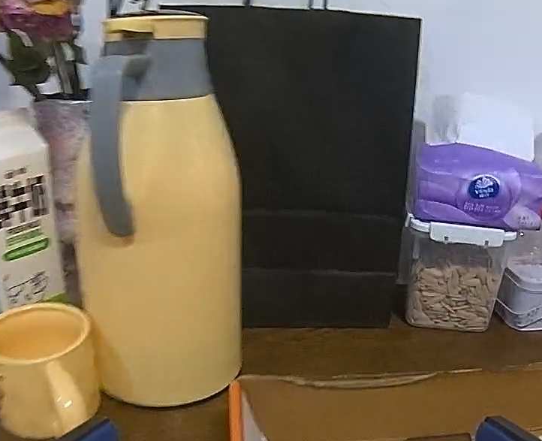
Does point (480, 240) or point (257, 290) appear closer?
point (480, 240)

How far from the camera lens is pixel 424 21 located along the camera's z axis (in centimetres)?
60.6

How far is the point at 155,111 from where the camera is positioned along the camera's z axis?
39.2 centimetres

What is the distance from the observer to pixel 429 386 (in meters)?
0.39

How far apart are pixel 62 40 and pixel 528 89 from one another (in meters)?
0.53

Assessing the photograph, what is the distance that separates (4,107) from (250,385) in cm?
46.2

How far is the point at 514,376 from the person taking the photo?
1.299 ft

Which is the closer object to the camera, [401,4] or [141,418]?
[141,418]

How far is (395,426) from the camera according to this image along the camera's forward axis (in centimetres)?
40.4

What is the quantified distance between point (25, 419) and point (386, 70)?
439 millimetres

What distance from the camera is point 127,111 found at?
0.39 m

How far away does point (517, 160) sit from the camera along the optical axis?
0.53 metres

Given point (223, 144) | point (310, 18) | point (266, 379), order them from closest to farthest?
point (266, 379)
point (223, 144)
point (310, 18)

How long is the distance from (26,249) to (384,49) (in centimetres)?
38.3

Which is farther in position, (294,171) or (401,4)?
(401,4)

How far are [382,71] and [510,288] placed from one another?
28.7 centimetres

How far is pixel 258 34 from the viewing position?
1.684 feet

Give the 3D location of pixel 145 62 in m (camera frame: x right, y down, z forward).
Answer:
(-0.089, -0.113, 0.382)

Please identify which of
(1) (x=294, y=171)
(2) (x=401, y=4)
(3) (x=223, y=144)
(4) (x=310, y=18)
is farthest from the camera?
(2) (x=401, y=4)

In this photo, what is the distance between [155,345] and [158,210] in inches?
4.36

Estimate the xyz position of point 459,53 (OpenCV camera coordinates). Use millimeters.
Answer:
(219, -202, 620)

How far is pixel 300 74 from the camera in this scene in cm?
52.2

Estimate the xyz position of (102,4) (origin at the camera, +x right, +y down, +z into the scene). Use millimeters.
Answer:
(-184, -239, 563)
